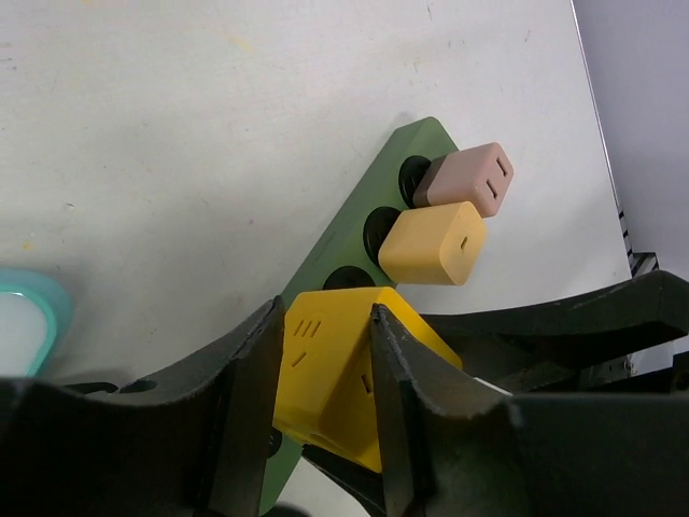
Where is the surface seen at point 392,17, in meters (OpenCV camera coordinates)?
(0.035, -0.171, 0.294)

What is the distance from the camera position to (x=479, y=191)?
0.220 metres

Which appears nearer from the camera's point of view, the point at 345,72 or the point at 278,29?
the point at 278,29

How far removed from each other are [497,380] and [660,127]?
529mm

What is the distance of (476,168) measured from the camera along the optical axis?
225mm

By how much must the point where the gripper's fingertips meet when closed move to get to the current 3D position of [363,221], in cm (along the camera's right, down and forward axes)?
(1.7, -4.0, 8.4)

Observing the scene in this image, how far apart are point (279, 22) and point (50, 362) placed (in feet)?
0.679

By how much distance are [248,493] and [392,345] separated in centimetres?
4.8

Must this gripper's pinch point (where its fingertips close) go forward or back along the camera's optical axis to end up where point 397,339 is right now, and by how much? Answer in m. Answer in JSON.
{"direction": "back", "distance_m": 0.044}

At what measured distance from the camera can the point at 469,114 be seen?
1.137 ft

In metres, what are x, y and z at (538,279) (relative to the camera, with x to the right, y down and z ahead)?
(0.189, 0.018, 0.405)

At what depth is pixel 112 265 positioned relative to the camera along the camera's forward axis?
0.182 metres

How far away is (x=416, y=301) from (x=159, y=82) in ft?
0.673

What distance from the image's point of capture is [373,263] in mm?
236

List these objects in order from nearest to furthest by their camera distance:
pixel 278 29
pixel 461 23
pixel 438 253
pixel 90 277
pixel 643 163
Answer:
pixel 90 277
pixel 438 253
pixel 278 29
pixel 461 23
pixel 643 163

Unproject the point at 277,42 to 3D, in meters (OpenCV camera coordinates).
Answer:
(-0.037, -0.124, 0.237)

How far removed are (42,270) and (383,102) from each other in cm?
22.0

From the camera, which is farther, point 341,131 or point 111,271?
point 341,131

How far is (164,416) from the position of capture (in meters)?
0.051

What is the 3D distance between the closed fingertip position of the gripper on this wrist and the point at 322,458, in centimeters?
6.1

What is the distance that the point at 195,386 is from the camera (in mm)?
73

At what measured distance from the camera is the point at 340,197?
26.1 centimetres

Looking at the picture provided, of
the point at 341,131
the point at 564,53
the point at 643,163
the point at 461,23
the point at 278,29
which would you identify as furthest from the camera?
the point at 643,163

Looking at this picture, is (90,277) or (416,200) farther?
(416,200)

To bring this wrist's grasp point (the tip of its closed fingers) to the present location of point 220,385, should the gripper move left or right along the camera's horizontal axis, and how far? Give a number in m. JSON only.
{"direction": "left", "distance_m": 0.017}

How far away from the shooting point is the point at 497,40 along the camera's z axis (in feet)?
1.237

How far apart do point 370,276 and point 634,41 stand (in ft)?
1.708
